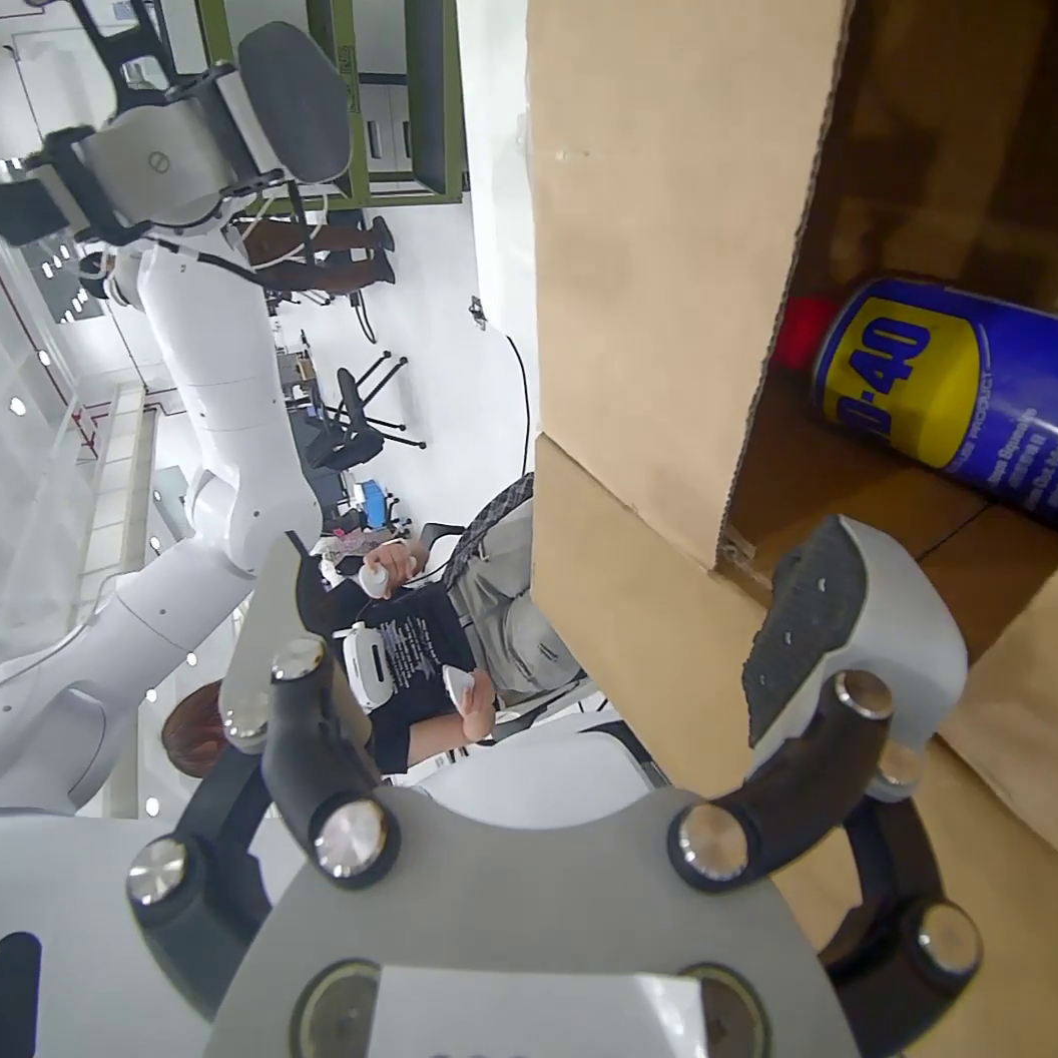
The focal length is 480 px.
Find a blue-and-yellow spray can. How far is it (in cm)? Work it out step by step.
Pixel: (993, 399)
Edge pixels: (952, 477), (1032, 309)
Size in the image = √((1032 - 952)² + (477 - 309)²) = 186 px
Real size ≈ 5.9 cm
Distance from the camera = focal length · real size / size in the image = 480 · 5.9 / 186 = 15.2 cm
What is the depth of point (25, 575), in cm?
380.3
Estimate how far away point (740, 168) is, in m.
0.099
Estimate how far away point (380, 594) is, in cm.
119.6
